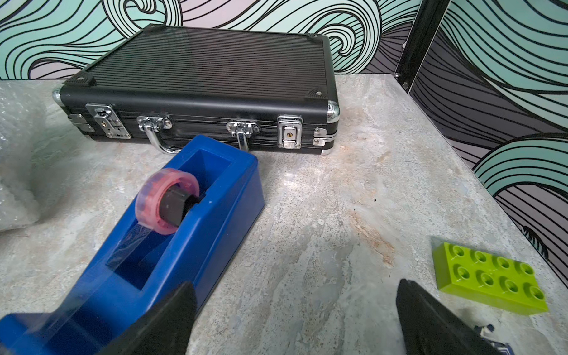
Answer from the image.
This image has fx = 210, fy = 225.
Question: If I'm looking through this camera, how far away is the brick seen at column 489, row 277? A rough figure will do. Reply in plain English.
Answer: The camera's distance to the brick seen at column 489, row 277 comes out to 16 cm.

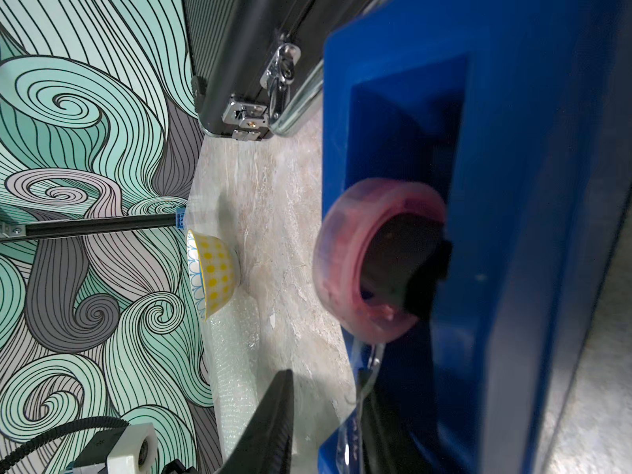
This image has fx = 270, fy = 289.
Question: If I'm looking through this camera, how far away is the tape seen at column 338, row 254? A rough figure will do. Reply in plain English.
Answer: The camera's distance to the tape seen at column 338, row 254 comes out to 6 cm.

